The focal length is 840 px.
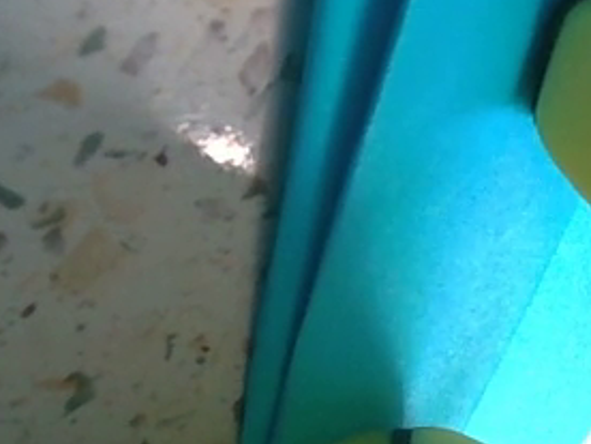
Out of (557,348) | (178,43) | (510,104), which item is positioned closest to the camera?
(178,43)

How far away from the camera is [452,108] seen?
72 mm

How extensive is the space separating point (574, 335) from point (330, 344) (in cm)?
4.3

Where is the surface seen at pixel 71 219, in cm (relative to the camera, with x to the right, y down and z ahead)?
(-1.5, 0.0, 5.8)

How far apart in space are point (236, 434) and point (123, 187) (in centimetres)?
3.0

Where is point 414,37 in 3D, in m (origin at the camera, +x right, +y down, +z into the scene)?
(0.009, -0.015, 0.065)

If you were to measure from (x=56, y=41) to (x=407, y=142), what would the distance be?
3.1 centimetres

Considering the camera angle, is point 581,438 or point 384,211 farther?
point 581,438

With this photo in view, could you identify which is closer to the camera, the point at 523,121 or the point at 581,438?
the point at 523,121

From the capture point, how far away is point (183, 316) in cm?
6.8

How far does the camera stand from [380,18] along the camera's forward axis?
0.205ft

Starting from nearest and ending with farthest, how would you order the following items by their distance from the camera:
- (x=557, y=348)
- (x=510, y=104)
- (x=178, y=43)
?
(x=178, y=43)
(x=510, y=104)
(x=557, y=348)

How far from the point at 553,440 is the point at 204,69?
0.277ft

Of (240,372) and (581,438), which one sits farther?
(581,438)

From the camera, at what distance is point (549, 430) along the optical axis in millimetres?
116

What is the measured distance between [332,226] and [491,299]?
28 mm

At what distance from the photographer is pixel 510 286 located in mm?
92

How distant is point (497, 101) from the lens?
0.248 feet

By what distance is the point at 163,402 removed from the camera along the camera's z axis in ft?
0.23

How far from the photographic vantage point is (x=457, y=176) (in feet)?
0.25

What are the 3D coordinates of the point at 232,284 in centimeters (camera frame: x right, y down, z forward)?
(-0.5, 0.5, 7.0)

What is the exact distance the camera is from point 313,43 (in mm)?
61
